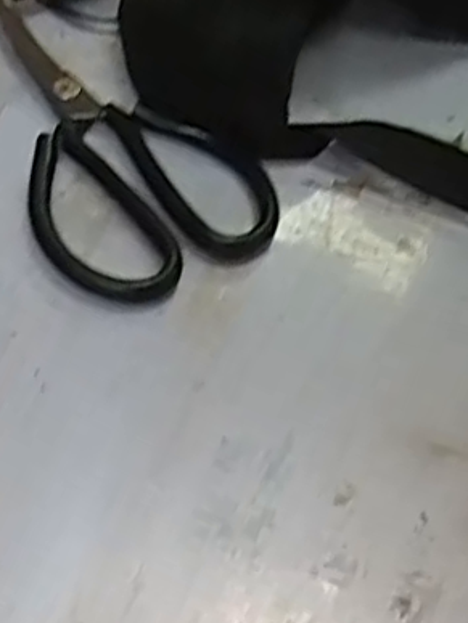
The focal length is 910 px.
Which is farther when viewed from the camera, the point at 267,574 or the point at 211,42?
the point at 211,42

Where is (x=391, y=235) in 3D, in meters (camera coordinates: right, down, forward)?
(0.068, -0.032, 0.418)

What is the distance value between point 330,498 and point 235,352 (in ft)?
0.226

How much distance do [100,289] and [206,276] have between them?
4.5 centimetres

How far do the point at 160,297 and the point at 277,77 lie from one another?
0.107 m

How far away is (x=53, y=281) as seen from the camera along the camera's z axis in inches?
14.51

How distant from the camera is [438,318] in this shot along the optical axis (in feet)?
1.290

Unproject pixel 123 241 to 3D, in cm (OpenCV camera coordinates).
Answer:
(-4.7, -2.9, 38.6)

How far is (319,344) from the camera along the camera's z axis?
1.231 ft

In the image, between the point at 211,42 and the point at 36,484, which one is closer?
the point at 36,484

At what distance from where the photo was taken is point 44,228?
373 mm

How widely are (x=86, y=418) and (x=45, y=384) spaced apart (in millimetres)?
21

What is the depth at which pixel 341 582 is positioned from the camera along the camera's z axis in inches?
12.36

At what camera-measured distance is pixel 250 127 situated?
16.37 inches

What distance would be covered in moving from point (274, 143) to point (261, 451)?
0.492ft

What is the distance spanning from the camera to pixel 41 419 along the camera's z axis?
0.333 m

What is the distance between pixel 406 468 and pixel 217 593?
0.290ft

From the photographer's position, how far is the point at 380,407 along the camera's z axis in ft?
1.184

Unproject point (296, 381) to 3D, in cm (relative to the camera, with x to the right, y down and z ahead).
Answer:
(2.4, 2.8, 36.1)

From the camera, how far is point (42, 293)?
0.363m
